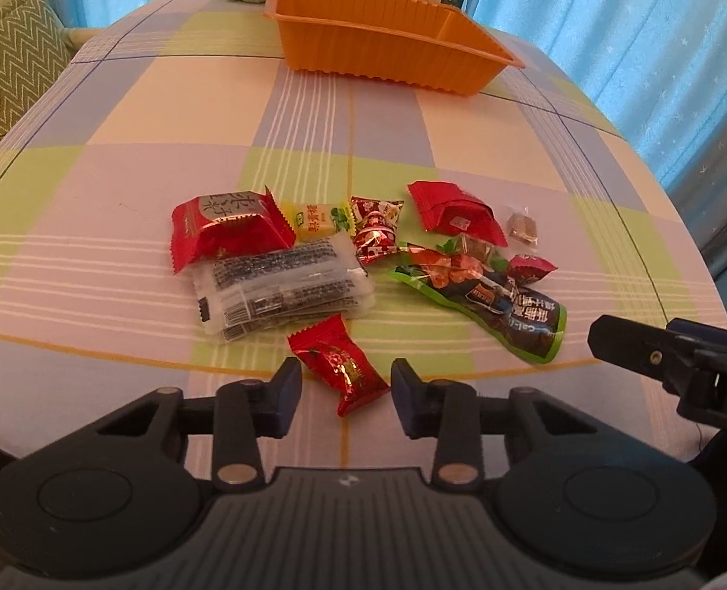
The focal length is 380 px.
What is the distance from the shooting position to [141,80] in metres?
0.283

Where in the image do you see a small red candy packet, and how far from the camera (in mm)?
(339, 367), 165 mm

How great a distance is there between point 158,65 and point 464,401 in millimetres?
417

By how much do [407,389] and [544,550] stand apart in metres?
0.071

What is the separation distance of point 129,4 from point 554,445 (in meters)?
1.367

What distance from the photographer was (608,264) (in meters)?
0.274

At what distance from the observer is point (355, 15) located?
398 mm

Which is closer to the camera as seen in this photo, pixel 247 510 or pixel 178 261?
pixel 247 510

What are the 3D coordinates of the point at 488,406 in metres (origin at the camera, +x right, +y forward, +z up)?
(0.034, 0.095, -0.030)

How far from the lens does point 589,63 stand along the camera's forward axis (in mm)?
666

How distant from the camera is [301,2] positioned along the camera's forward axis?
0.371 m

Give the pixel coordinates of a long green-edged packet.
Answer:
(504, 308)

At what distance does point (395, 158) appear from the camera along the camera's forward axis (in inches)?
11.11

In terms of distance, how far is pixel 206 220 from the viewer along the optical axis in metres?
0.177

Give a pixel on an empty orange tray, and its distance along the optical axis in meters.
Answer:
(383, 40), 0.290 meters

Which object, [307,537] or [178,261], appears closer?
[307,537]

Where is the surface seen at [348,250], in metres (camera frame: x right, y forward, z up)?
(-0.008, 0.202, 0.024)

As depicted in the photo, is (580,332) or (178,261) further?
(580,332)

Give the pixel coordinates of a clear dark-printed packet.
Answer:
(282, 286)

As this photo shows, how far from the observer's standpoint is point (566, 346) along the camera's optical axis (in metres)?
0.219

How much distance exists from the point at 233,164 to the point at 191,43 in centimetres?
25.0
